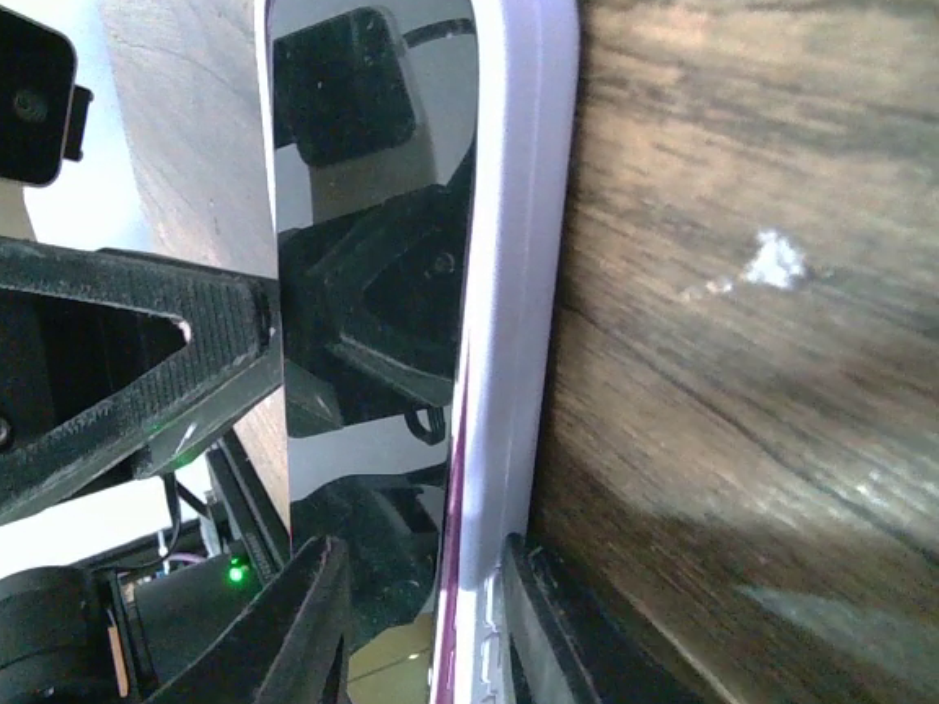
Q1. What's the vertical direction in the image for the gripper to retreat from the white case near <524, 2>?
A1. Down.

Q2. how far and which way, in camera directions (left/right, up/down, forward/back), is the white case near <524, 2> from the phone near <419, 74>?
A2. Right by 1.0cm; up by 0.1cm; back by 1.5cm.

